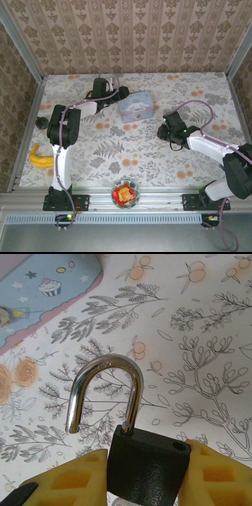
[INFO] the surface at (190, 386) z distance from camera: 14.1 cm
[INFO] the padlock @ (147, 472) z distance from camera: 7.9 cm
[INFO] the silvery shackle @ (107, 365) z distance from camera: 7.6 cm
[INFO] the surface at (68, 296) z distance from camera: 17.7 cm
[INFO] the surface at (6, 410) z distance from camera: 21.7 cm
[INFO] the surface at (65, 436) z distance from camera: 18.5 cm
